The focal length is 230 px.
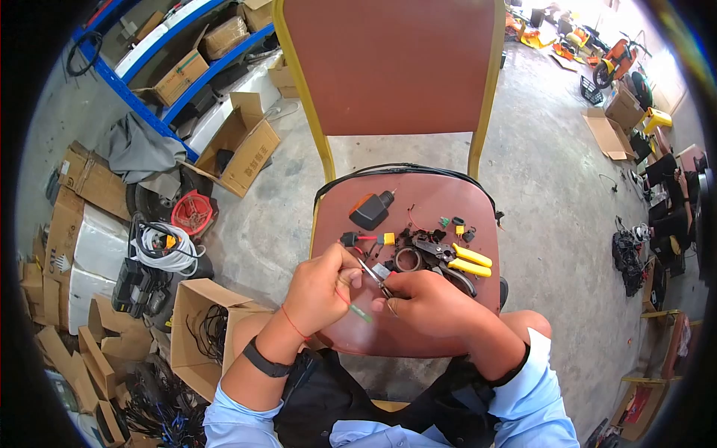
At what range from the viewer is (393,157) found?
40.44 inches

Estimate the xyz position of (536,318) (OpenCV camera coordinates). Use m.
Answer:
(0.303, 0.159, 0.296)

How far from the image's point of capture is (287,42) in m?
0.285

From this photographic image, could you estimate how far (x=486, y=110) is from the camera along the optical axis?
1.235 ft

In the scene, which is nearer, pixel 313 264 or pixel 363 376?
pixel 313 264

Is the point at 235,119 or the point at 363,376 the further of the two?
the point at 235,119

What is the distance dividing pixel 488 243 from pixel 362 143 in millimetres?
835

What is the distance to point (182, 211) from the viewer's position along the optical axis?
0.946 m

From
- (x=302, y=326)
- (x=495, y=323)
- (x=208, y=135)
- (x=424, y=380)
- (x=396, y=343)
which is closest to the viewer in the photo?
(x=495, y=323)

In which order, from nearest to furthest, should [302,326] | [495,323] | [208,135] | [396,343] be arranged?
[495,323], [302,326], [396,343], [208,135]

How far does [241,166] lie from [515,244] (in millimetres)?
1309

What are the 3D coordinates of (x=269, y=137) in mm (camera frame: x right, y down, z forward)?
(-498, -471, 1063)

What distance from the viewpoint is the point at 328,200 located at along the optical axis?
49.8 centimetres

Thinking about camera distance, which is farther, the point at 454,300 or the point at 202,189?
the point at 202,189

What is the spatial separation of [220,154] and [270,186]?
1.459 feet

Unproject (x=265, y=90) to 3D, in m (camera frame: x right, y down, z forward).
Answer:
(-0.639, -0.889, 1.192)

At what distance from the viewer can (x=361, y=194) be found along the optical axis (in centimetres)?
49.0

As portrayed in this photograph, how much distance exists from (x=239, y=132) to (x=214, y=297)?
981mm

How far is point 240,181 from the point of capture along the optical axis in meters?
1.023

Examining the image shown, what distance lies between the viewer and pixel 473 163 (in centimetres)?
49.8

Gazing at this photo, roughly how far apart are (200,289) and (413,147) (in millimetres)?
1080

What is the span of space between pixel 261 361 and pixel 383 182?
16.24 inches

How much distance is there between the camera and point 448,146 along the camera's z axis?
1010 millimetres
